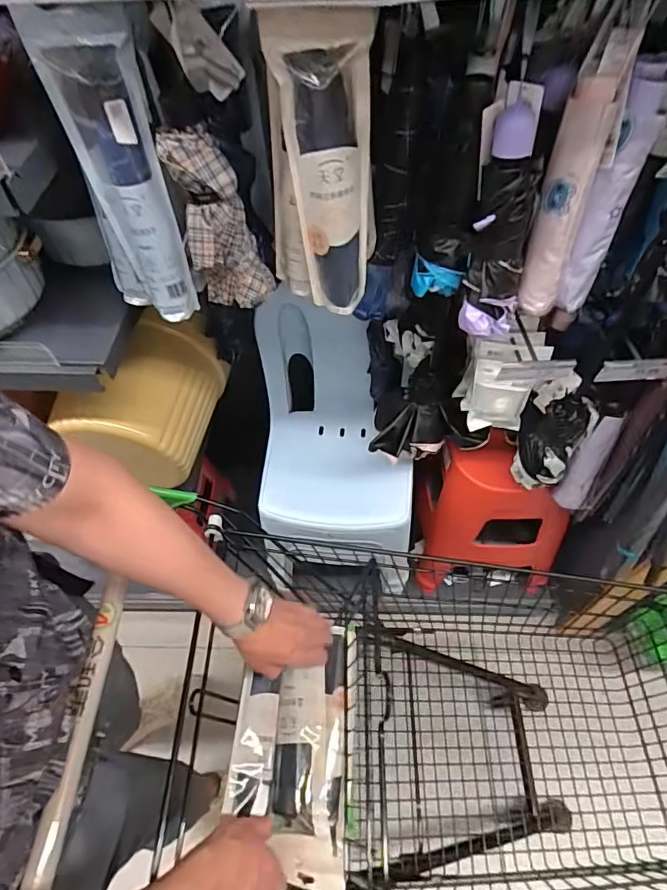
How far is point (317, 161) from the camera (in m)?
0.494
